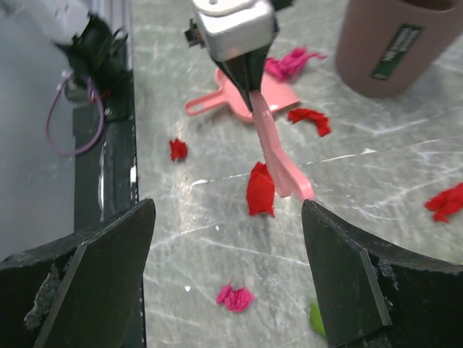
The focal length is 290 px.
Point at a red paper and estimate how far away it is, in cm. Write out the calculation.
Pixel: (261, 186)
Edges: (259, 213), (261, 163)
Size in pixels = √((261 − 259)² + (213 − 163)²) = 50 px
Real size ≈ 8.6 cm
Distance = focal length × real size ÷ size in pixels = 290 × 8.6 ÷ 50 = 49.9 cm
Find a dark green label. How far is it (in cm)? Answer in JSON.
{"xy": [407, 34], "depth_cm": 36.9}
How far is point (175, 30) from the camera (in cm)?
62.1
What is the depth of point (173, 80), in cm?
58.1
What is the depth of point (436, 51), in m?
0.402
